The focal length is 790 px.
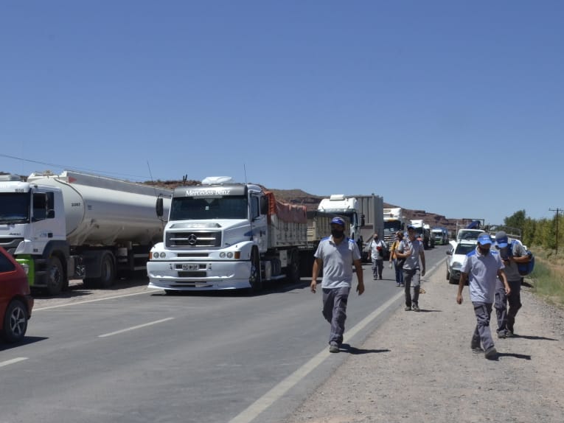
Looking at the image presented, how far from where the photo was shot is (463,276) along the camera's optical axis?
11.0 m

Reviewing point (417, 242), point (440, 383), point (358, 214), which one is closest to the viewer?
point (440, 383)

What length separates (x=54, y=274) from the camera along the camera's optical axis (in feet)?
71.6

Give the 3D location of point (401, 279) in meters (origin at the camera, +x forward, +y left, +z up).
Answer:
(26.28, -3.91, -2.24)

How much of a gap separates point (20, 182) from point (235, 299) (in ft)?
21.5

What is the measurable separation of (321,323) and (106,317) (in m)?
4.36

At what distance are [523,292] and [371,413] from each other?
72.4 feet

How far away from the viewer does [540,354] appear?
1135cm

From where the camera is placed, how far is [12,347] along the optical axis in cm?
1131

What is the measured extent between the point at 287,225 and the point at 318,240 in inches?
196

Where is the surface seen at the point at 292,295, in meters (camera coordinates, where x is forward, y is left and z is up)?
(22.47, -0.29, -2.38)

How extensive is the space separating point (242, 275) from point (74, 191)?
19.5 feet

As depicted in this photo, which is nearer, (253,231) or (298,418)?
(298,418)

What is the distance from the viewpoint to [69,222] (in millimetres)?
23183

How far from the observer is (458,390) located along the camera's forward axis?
329 inches

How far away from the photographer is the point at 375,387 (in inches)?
331

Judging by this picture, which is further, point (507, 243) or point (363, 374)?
point (507, 243)

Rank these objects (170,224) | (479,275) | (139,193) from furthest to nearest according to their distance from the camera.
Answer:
(139,193) > (170,224) > (479,275)

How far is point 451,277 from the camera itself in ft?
97.1

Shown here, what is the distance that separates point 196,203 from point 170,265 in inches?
84.8

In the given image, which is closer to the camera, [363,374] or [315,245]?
[363,374]

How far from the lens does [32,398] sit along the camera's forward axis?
305 inches

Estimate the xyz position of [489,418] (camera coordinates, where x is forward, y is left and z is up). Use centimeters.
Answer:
(708, -182, -181)
